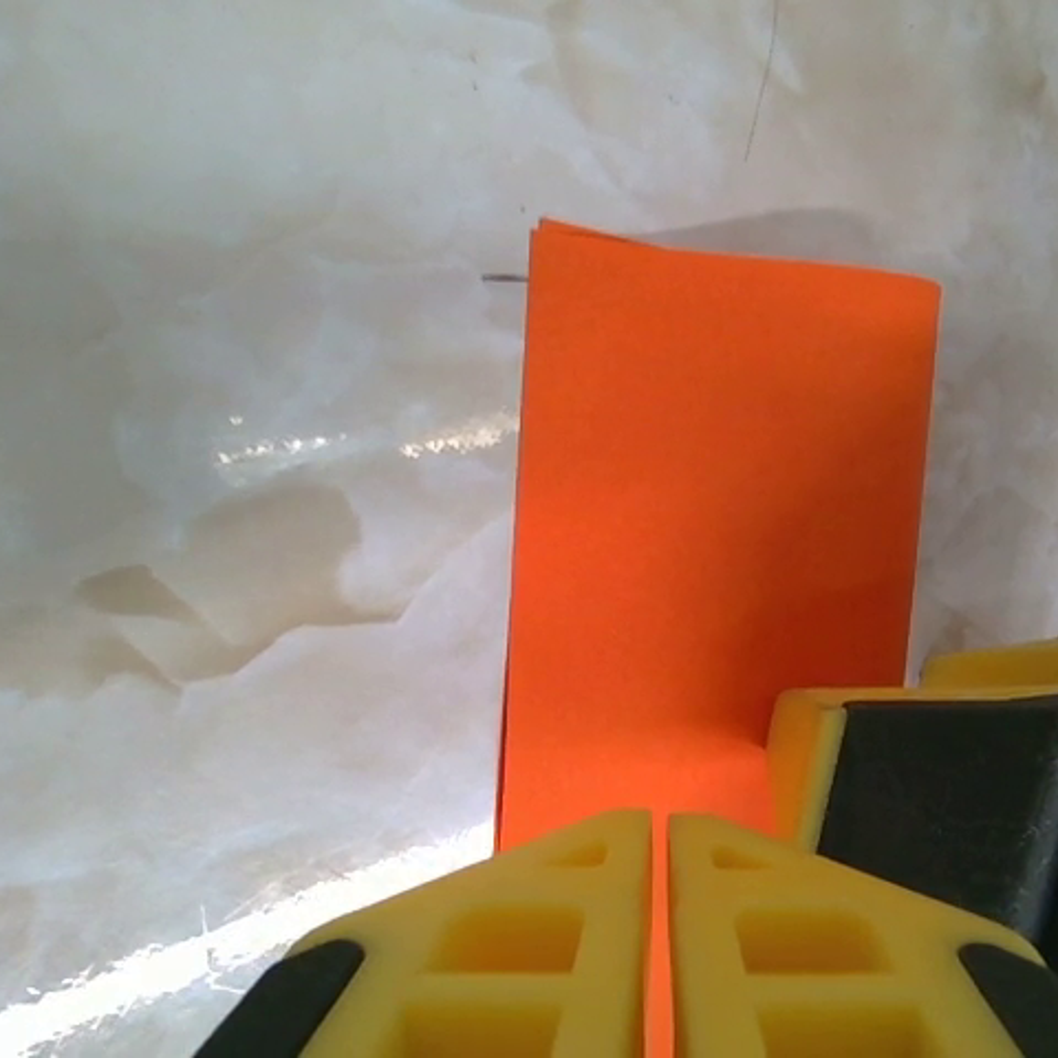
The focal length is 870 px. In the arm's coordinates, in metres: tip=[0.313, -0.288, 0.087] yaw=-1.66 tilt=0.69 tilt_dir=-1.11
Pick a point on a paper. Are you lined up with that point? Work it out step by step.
Paper: pixel (715, 508)
Where the gripper would land if it went straight down: (426, 692)
Gap right in the image ≈ 0.062 m
Gap up in the image ≈ 0.030 m
Image right, in the arm's axes = (cos(yaw), sin(yaw)) = (cos(-1.66), sin(-1.66)) = (-0.089, -0.996)
Image up, in the arm's axes = (-sin(yaw), cos(yaw)) = (0.996, -0.089)
Move = gap right × image right + gap up × image up = 0.062 × (-0.089, -0.996) + 0.030 × (0.996, -0.089) = (0.024, -0.064) m
Target = tip + move = (0.313, -0.288) + (0.024, -0.064) = (0.337, -0.352) m
Distance to move = √(0.024² + (-0.064)²) = 0.068 m
Lined up (within 0.02 m)? 0.068 ≥ 0.02, so no
